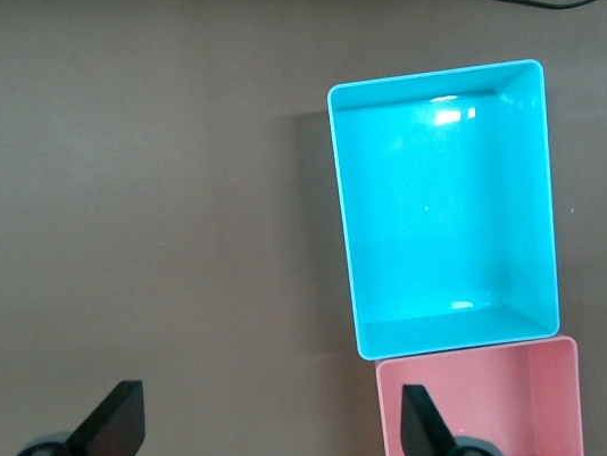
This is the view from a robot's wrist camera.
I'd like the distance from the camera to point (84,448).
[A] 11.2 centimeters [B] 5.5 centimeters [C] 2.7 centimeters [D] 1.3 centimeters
[A]

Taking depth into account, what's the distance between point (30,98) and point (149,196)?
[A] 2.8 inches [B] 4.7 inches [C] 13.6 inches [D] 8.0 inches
[D]

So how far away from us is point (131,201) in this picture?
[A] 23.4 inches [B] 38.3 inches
[A]

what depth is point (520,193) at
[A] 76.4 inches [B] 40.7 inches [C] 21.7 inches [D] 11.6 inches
[C]

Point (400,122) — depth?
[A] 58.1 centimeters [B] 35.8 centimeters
[A]

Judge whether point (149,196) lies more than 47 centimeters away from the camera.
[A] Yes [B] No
[A]

